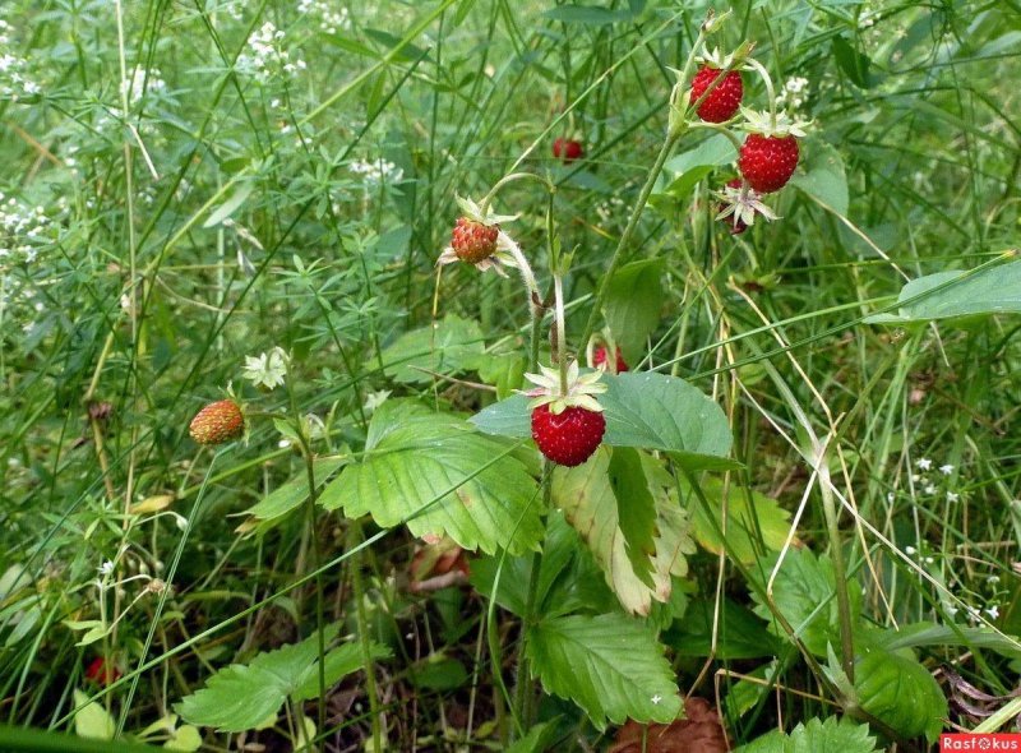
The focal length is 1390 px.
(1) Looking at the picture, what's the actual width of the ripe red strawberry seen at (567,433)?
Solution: ~12 mm.
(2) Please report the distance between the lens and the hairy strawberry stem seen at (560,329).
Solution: ~243 mm.
